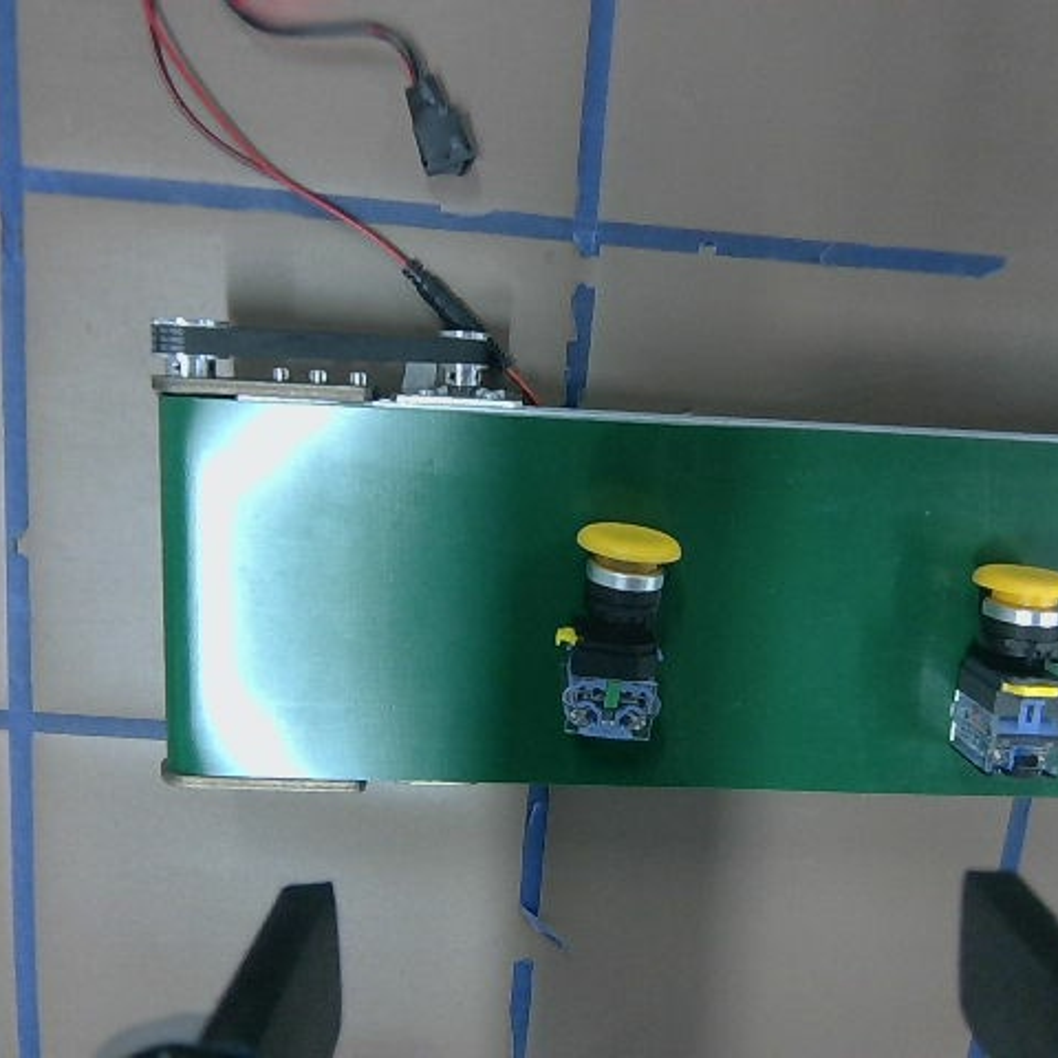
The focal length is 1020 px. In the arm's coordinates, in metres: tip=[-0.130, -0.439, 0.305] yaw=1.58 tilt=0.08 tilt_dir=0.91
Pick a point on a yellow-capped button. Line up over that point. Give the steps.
Yellow-capped button: pixel (1019, 585)
Going straight down, the gripper lands at: (561, 585)
Error right in the image ≈ 0.171 m
Error up in the image ≈ -0.003 m
Image right, in the arm's axes = (cos(yaw), sin(yaw)) = (cos(1.58), sin(1.58)) = (-0.009, 1.000)
Image up, in the arm's axes = (-sin(yaw), cos(yaw)) = (-1.000, -0.009)
Move = error right · image right + error up · image up = 0.171 · (-0.009, 1.000) + (-0.003) · (-1.000, -0.009) = (0.001, 0.171) m
Goal = tip + move = (-0.130, -0.439) + (0.001, 0.171) = (-0.129, -0.268) m
Distance to move = √(0.001² + 0.171²) = 0.171 m
Lined up before moving (within 0.02 m)? 0.171 ≥ 0.02, so no
